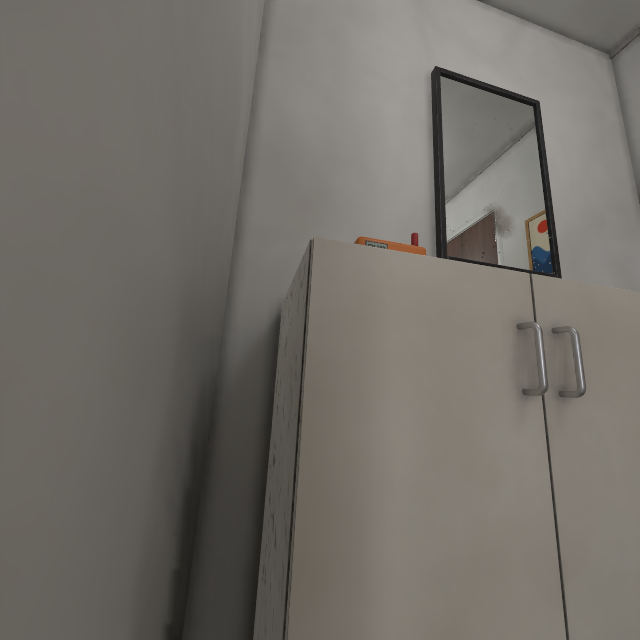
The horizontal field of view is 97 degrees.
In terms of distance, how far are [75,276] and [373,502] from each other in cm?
36.7

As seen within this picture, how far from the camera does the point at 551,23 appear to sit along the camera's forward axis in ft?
4.326

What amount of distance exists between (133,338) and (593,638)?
67.3cm

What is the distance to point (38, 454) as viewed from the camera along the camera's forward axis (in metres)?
0.123

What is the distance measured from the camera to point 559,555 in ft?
1.273

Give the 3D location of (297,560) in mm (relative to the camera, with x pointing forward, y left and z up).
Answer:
(310, 25, -267)

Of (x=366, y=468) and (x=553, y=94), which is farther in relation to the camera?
(x=553, y=94)

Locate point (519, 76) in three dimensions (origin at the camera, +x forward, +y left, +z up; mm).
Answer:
(1225, -873, 1065)

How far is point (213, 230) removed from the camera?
0.475m

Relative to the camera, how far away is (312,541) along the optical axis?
0.317 m

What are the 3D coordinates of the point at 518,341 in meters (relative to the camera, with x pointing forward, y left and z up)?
(0.437, -0.310, -0.034)

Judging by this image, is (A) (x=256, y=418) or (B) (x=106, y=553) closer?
(B) (x=106, y=553)

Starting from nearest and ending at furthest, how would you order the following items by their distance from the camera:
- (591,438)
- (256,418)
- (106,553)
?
(106,553) < (591,438) < (256,418)

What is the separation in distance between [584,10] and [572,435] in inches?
77.26

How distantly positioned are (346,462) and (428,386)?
0.493 feet

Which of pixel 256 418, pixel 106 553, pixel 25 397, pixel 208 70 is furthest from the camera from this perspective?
pixel 256 418

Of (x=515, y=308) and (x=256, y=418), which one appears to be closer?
(x=515, y=308)

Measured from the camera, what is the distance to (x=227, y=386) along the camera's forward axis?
28.15 inches

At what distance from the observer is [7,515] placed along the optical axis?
11.0cm

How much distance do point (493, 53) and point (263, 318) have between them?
1.530 metres

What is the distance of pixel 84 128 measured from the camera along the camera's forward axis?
0.131 metres

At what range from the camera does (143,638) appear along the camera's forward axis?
31.3cm

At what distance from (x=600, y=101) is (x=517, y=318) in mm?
1705
